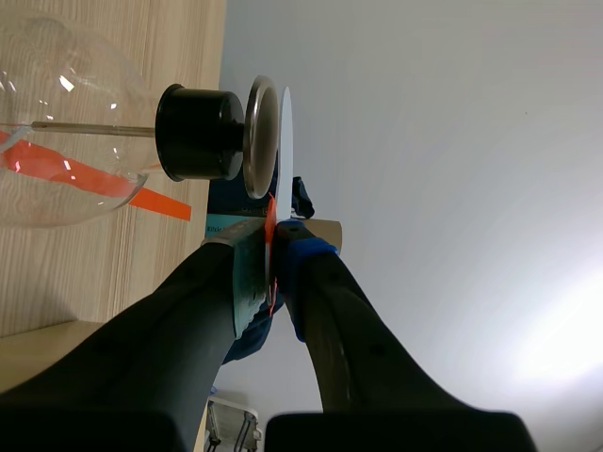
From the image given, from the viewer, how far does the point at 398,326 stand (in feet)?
4.780

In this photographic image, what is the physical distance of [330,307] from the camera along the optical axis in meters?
0.078

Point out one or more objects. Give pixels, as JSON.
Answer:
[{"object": "white disc", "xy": [285, 141]}, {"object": "metal top plate", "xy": [257, 136]}]

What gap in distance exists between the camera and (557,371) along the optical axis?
1510 millimetres

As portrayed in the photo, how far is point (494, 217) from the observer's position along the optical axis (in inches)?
44.01

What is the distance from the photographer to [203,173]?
0.487ft

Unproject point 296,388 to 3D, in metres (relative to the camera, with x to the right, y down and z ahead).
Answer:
(-0.055, 0.808, 1.800)

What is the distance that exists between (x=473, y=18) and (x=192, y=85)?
0.749m

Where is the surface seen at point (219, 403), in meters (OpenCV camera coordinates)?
(-0.462, 0.940, 1.912)

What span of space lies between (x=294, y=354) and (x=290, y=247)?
5.365ft

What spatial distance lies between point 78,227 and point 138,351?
250 mm

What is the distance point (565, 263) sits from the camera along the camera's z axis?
118.3 centimetres

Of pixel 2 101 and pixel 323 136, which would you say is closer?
pixel 2 101

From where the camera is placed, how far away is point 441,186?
1.082 metres

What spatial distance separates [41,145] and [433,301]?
4.353 feet

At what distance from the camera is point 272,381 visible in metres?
1.783

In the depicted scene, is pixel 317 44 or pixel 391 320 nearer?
pixel 317 44

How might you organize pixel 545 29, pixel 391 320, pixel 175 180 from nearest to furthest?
1. pixel 175 180
2. pixel 545 29
3. pixel 391 320
